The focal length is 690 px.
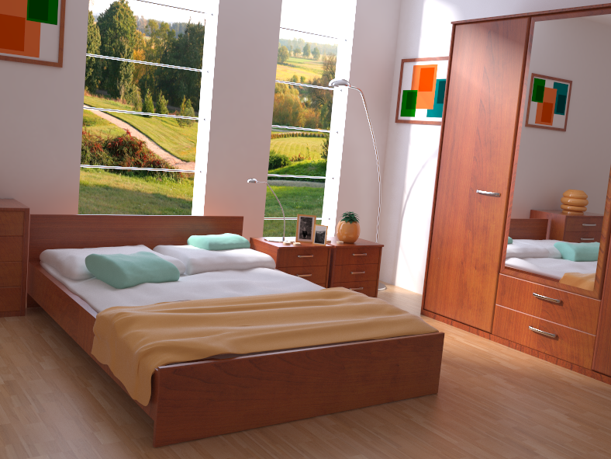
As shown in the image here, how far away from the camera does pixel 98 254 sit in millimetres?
3582

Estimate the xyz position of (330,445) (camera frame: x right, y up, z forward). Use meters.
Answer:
(0.10, -0.82, 2.64)

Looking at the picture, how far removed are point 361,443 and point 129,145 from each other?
4716 mm

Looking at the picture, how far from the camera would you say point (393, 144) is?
5.71 m

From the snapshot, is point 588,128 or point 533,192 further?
point 533,192

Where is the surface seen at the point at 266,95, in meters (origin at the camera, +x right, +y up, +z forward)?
(-0.29, 0.99, 5.05)

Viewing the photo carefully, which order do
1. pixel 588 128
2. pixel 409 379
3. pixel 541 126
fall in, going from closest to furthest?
pixel 409 379 → pixel 588 128 → pixel 541 126

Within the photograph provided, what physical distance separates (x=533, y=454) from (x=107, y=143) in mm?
5022

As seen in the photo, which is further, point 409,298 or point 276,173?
point 276,173

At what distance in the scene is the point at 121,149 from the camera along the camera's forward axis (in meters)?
6.62

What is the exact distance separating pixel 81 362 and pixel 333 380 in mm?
1234

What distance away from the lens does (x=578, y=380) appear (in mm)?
3689

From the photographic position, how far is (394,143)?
570cm

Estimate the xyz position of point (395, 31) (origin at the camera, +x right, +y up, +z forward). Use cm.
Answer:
(74, 163, 564)

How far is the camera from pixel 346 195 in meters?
5.62

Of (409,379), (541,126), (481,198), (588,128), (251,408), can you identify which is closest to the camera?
(251,408)

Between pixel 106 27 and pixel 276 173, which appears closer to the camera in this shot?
pixel 106 27

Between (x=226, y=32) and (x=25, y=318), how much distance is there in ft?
7.65

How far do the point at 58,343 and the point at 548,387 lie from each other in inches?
98.6

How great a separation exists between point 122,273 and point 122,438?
43.3 inches

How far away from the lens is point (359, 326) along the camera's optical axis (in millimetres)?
3118

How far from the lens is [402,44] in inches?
221

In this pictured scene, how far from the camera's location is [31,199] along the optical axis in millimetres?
4229
